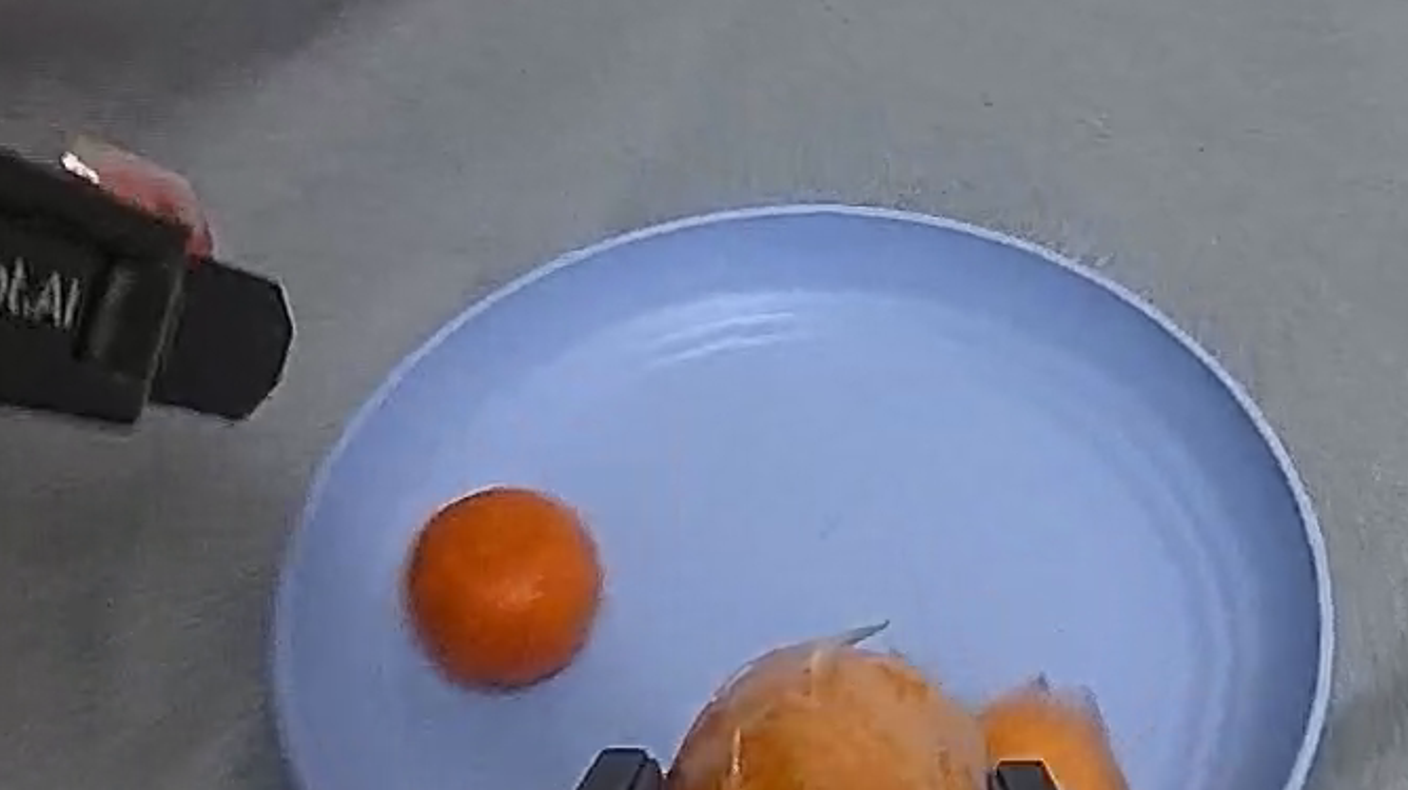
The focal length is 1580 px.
Find an orange fruit and give the pixel.
(506, 586)
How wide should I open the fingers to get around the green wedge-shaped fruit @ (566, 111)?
I can't spot any green wedge-shaped fruit.
